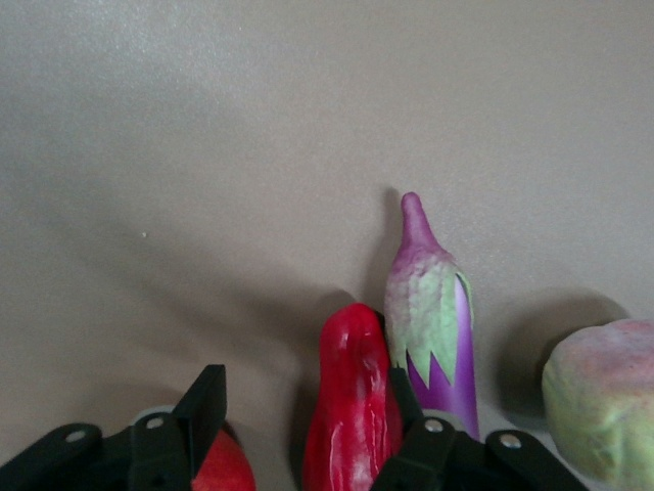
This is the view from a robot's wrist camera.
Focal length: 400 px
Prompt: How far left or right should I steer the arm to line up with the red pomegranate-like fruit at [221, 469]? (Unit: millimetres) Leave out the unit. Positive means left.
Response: +32

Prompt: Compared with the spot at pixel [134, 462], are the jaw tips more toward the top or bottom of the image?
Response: top

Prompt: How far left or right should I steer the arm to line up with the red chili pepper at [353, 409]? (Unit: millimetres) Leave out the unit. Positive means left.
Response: -20

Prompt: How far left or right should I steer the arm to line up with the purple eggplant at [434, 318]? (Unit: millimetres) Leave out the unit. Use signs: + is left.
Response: -51

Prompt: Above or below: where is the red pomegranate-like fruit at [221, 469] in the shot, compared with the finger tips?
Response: below

